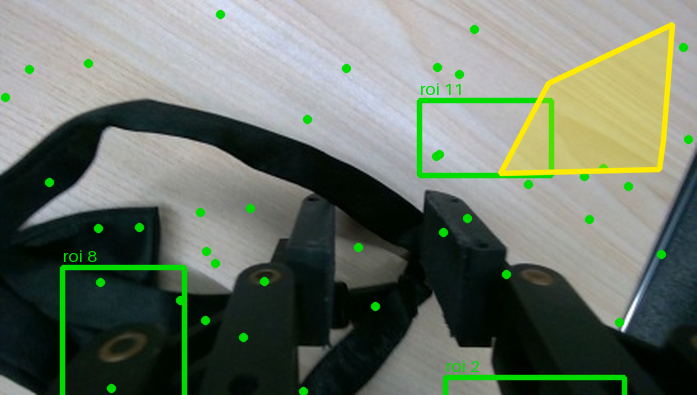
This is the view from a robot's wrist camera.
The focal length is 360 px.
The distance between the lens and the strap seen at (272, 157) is 0.119 meters.
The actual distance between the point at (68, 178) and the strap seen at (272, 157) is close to 0.063 meters.
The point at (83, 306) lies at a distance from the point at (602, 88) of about 0.184 meters.
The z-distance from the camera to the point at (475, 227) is 0.079 meters.
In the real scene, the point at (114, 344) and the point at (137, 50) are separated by 0.098 meters, point to point.
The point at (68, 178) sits 0.110 meters from the camera.
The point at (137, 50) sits 0.115 meters from the camera.
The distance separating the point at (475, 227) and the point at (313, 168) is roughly 0.059 meters.
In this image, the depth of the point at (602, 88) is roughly 0.139 meters.
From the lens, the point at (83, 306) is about 0.083 meters away.
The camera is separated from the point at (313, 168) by 0.120 meters.
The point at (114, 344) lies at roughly 0.055 meters from the camera.
